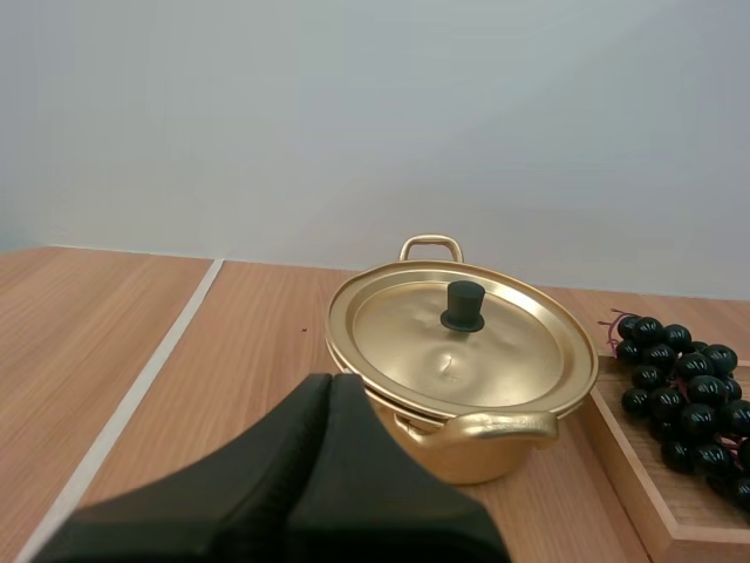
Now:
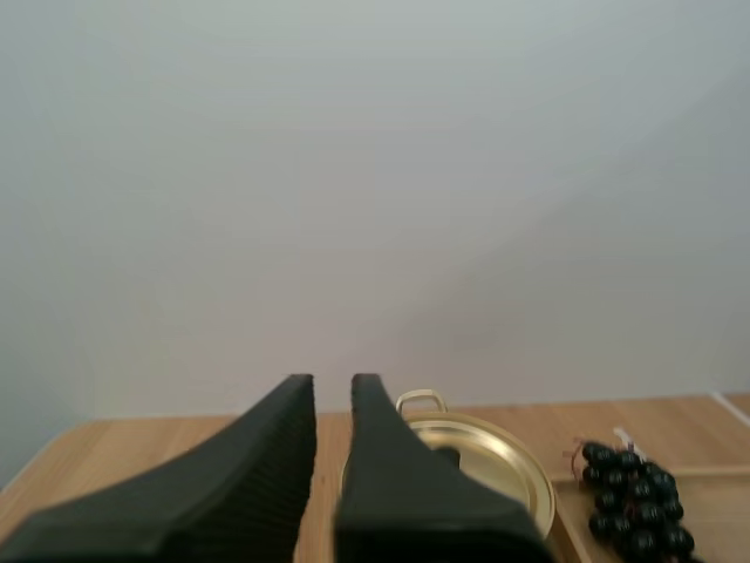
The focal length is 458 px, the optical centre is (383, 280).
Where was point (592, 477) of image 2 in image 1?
[629, 354]
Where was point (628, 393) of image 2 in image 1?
[661, 288]
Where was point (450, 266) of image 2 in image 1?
[487, 97]
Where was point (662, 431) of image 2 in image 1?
[698, 327]
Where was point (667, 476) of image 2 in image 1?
[729, 353]
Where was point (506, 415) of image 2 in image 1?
hidden
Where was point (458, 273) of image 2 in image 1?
[495, 108]
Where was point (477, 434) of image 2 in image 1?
[503, 289]
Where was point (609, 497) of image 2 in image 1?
[652, 373]
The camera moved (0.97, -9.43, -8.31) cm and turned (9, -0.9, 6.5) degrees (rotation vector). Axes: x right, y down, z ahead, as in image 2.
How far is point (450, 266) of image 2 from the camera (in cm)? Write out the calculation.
Same point in image 1: (487, 97)
Lens distortion: small
With the camera's turn undone = (487, 97) rotated by (-9, 0.9, -6.5) degrees = (473, 165)
Disparity in y = 165 - 266 = -101 px
Pixels from centre = 165 - 280 = -115 px
Depth = (focal length * move down - pixels from centre * move ahead) / disparity = (458 * (-9.43) - (-115) * (-8.31)) / (-101) = (-4318.94 - 955.65) / (-101) = -5274.59 / (-101) = 52.2 cm
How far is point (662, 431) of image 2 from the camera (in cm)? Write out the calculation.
Same point in image 1: (698, 327)
Lens distortion: small
With the camera's turn undone = (698, 327) rotated by (-9, 0.9, -6.5) degrees = (724, 364)
Disparity in y = 364 - 431 = -67 px
Pixels from centre = 364 - 280 = 84 px
Depth = (focal length * move down - pixels from centre * move ahead) / disparity = (458 * (-9.43) - 84 * (-8.31)) / (-67) = (-4318.94 - (-698.04)) / (-67) = -3620.9 / (-67) = 54.0 cm
